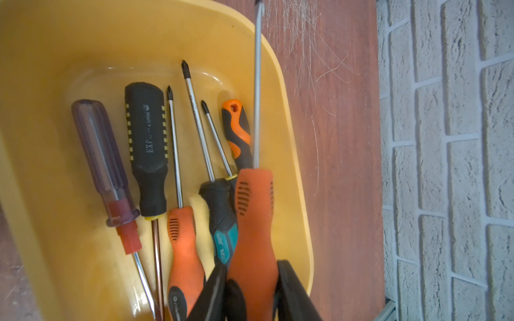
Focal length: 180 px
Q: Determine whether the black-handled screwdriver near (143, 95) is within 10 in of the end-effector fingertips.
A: yes
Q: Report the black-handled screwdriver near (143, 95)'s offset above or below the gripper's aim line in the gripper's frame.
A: 2.8 in up
